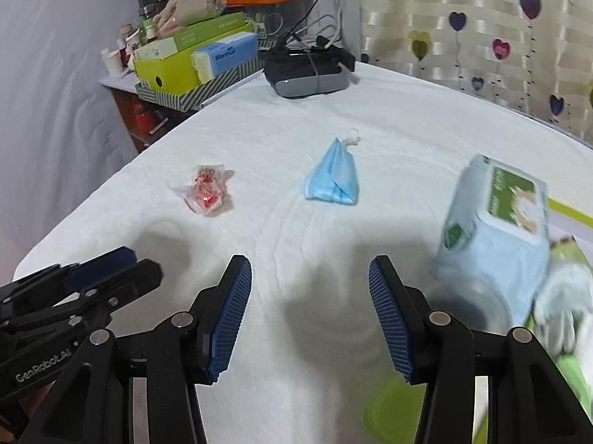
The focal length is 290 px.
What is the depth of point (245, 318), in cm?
22.3
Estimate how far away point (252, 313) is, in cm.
22.6
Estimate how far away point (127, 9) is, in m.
0.792
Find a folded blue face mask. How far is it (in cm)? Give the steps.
Pixel: (333, 180)
Opposite edges: (312, 170), (356, 171)
Apparent size = sqrt((356 - 312)^2 + (171 - 170)^2) = 44 px
True size: about 4.9 cm
Distance from the camera = focal length * true size / apparent size = 290 * 4.9 / 44 = 32.3 cm
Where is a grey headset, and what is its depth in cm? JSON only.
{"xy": [309, 74], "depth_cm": 45.6}
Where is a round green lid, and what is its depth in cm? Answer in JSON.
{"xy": [388, 416], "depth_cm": 15.3}
